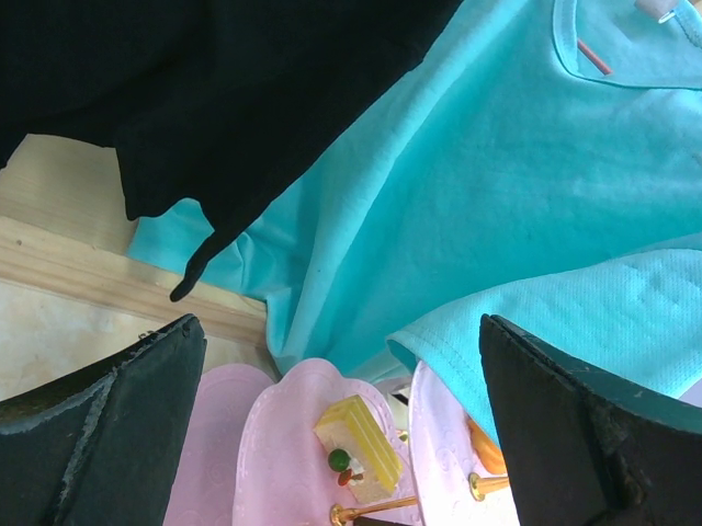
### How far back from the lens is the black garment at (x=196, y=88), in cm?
26

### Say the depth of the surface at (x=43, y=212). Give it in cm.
35

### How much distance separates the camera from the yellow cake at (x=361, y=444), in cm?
32

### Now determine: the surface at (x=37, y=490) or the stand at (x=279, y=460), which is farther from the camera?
stand at (x=279, y=460)

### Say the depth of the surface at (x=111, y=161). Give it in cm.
42

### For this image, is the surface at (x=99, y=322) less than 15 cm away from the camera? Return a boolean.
False

